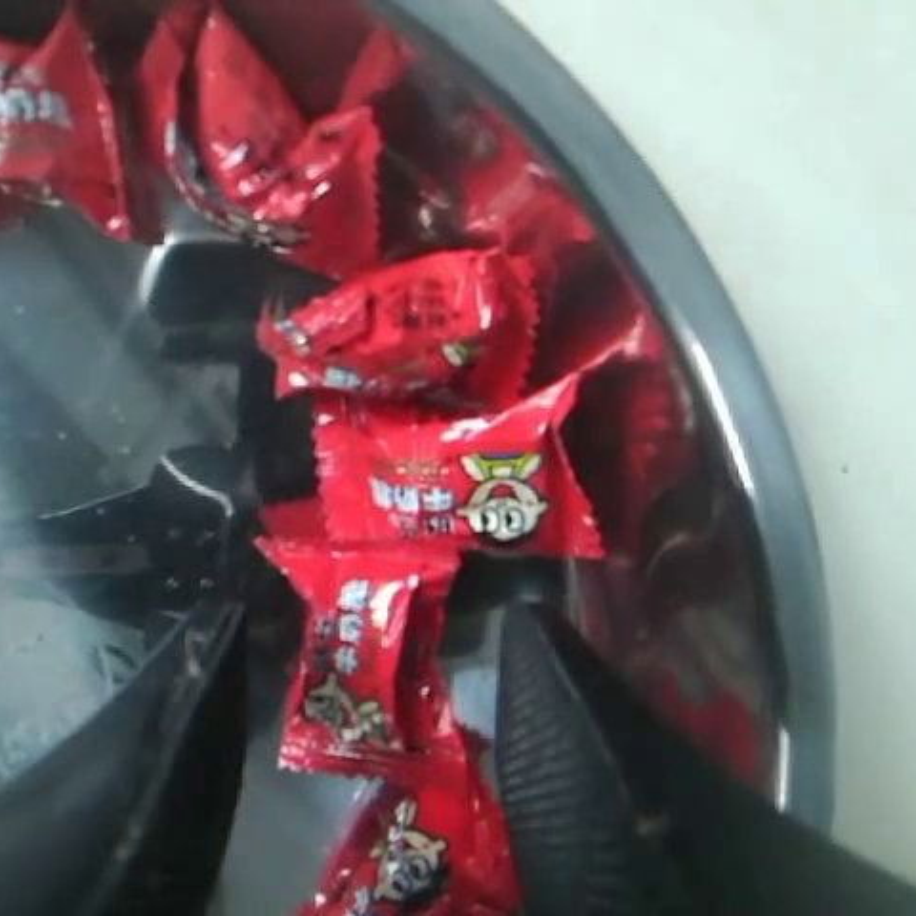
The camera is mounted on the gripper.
Left or right of the claw is the red candy at column 474, row 481?
right
vertical offset of the red candy at column 474, row 481 from the tool axis in the gripper's own frame? A rough figure will do. Don't use digits.
two centimetres up
What depth would a depth sensor at the camera report for the red candy at column 474, row 481? A rough figure will do. Don't use digits.
thirteen centimetres
